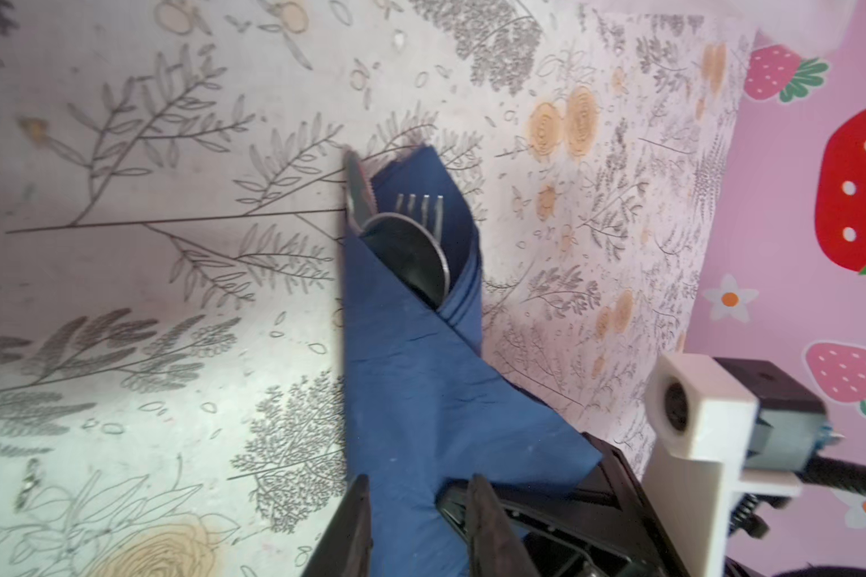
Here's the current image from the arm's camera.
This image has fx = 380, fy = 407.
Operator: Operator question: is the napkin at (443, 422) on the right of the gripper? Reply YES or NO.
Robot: YES
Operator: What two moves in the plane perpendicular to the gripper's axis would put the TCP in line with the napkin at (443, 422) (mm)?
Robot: 11 millimetres right, then 35 millimetres down
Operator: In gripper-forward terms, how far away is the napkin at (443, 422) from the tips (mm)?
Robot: 56 millimetres
